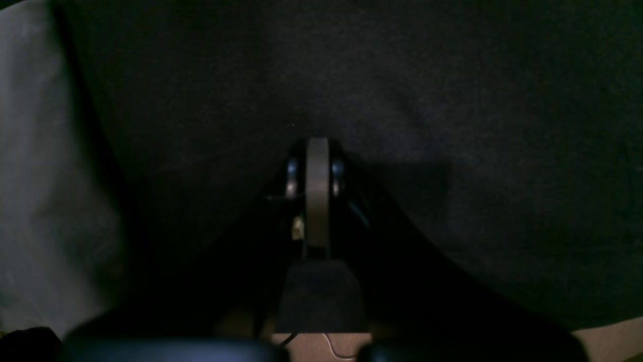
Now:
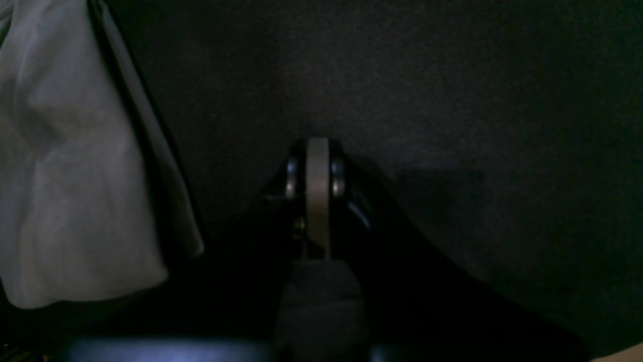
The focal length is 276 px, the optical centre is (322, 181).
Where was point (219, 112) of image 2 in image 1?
[163, 53]
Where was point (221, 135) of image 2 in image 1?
[164, 80]
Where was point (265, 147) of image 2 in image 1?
[213, 97]
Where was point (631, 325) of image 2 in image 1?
[558, 296]
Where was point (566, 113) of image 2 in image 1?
[520, 83]
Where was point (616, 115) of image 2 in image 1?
[566, 89]
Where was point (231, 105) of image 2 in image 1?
[177, 46]
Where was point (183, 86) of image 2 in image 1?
[121, 19]
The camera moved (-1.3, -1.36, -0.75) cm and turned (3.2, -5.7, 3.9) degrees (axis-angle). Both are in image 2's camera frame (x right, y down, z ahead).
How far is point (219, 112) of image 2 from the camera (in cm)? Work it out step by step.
In image 1: (163, 53)
Lens distortion: small
Without the rotation = (163, 53) rotated by (-3.2, 5.7, -3.9) degrees = (194, 86)
Shift in y = 86 - 112 = -26 px
Pixels from centre = 86 - 181 = -95 px
Depth = (focal length · move down - pixels from centre · move ahead) / shift = (276 · (-1.36) - (-95) · (-0.75)) / (-26) = (-375.36 - 71.25) / (-26) = -446.61 / (-26) = 17.2 cm
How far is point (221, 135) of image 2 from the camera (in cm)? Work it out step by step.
In image 1: (164, 80)
Lens distortion: small
Without the rotation = (164, 80) rotated by (-3.2, 5.7, -3.9) degrees = (195, 111)
Shift in x = 195 - 221 = -26 px
Pixels from centre = 195 - 322 = -127 px
Depth = (focal length · move right - pixels from centre · move ahead) / shift = (276 · (-1.3) - (-127) · (-0.75)) / (-26) = (-358.8 - 95.25) / (-26) = -454.05 / (-26) = 17.5 cm
